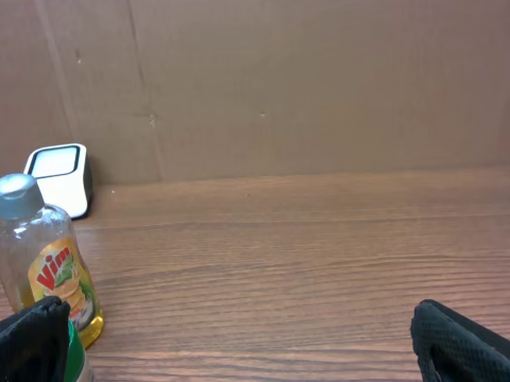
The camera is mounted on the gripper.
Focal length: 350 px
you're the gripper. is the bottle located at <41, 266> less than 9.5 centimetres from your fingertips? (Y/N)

N

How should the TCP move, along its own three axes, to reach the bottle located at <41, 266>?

left by 15.9 centimetres, down by 9.2 centimetres, forward by 14.2 centimetres

